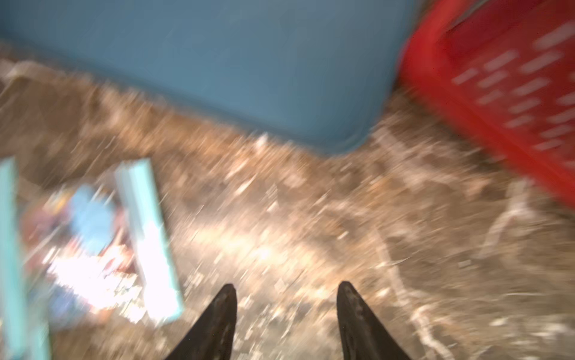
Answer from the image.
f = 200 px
The gripper's remaining advance to be level with the ziploc bag at column 98, row 268 is 8 centimetres.
Centering the claw on the blue tray at column 290, row 66 means moving it 0 centimetres to the right and 9 centimetres up.
For the fingertips to be even with the blue tray at column 290, row 66, the arm must advance 14 centimetres.
Measured left/right from the fingertips, the ziploc bag at column 98, row 268 sits 19 centimetres to the left.
